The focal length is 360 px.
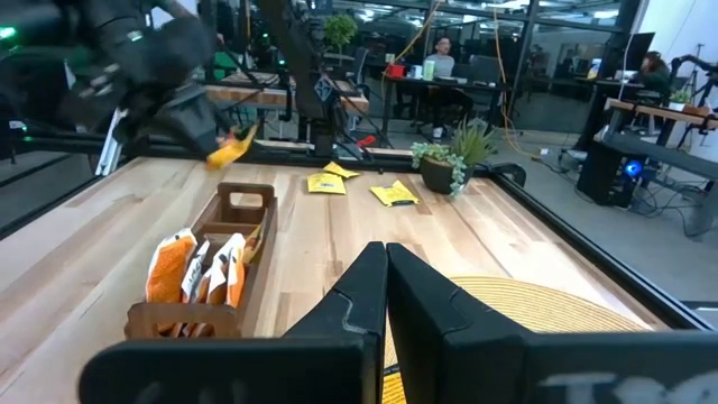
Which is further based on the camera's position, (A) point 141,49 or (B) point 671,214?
(B) point 671,214

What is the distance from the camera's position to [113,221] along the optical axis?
0.48 meters

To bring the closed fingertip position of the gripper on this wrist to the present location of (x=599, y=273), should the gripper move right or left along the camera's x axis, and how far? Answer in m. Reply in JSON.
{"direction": "right", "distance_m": 0.303}

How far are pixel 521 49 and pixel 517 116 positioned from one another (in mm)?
789

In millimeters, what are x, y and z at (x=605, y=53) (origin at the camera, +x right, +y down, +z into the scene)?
(2431, -1446, 3543)

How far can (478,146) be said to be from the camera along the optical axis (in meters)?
0.65

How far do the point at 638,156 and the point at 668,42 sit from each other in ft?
5.01

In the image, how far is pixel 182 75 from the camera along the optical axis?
316 millimetres

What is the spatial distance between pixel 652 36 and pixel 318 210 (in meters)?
4.39

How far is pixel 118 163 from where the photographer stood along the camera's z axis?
669 millimetres

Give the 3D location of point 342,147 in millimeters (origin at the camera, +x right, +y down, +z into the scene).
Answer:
(-30, -114, 780)

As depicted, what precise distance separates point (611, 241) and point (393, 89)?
9.174 ft

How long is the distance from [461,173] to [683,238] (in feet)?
10.11

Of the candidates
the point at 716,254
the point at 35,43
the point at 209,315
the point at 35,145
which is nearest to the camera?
the point at 209,315

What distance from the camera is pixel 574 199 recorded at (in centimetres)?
327.5

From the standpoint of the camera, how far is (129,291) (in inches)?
13.96

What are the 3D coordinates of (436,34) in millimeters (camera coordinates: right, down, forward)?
(930, -1939, 4232)

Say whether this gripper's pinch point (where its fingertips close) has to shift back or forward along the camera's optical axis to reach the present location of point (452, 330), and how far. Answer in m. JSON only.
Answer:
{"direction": "back", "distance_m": 0.049}

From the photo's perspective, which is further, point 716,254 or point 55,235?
point 716,254

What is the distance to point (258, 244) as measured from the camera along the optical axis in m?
0.35

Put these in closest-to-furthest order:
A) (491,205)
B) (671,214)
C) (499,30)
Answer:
(491,205) < (671,214) < (499,30)

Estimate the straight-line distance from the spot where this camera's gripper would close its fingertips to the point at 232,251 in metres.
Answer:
0.20

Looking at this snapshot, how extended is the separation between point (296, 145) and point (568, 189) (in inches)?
137.00

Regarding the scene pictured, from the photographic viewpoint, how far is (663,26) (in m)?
3.60

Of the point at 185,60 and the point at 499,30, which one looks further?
the point at 499,30

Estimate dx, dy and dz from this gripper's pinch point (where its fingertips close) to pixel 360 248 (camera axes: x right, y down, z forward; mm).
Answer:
(-6, 42, 363)

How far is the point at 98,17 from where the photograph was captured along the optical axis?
32.5 centimetres
